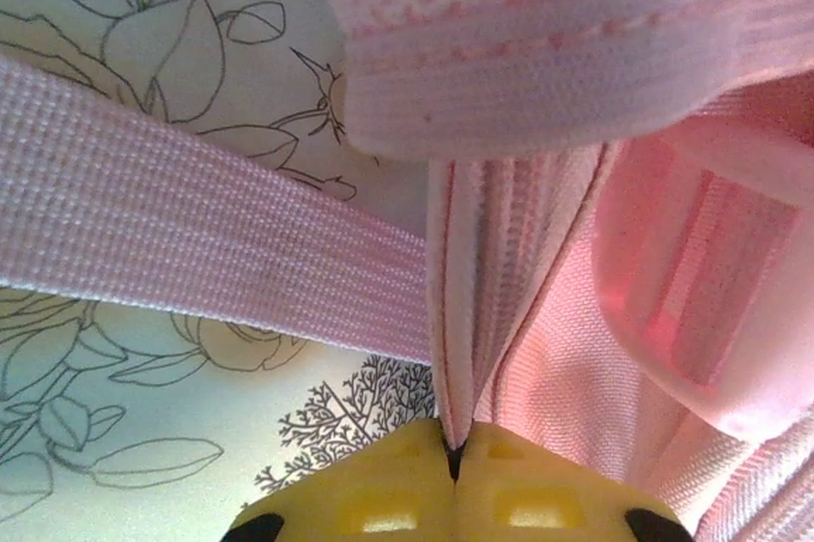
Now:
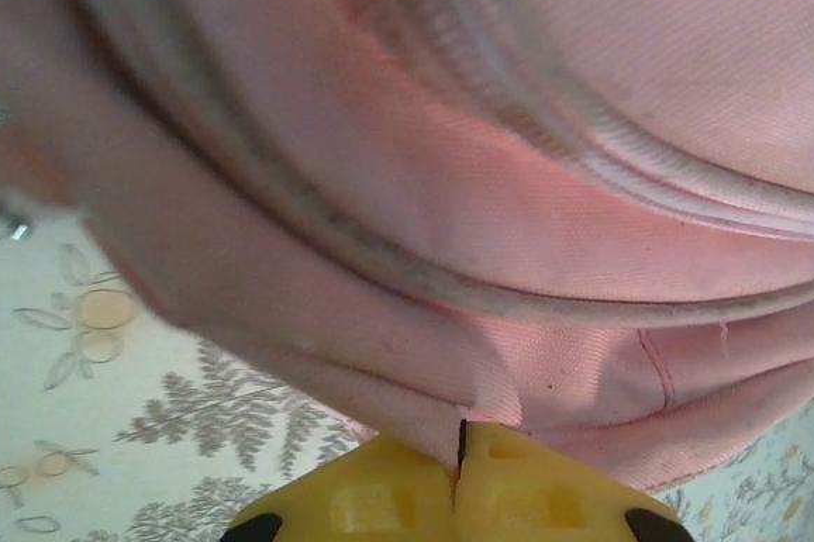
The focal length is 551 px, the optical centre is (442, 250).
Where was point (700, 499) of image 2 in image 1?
out of view
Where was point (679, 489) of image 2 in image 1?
out of view
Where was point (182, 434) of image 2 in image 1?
out of view
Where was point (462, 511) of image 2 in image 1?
on the gripper
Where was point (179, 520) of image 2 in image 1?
out of view
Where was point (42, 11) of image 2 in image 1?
out of view
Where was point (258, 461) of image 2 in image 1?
out of view
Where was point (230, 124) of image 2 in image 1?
out of view
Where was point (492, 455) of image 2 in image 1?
on the gripper
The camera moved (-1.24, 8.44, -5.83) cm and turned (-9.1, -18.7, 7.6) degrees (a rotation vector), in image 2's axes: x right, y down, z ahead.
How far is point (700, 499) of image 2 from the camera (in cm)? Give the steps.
In image 1: out of view, so can't triangulate
Estimated depth: about 32.6 cm
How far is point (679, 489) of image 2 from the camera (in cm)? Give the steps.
In image 1: out of view, so can't triangulate
Estimated depth: about 30.9 cm
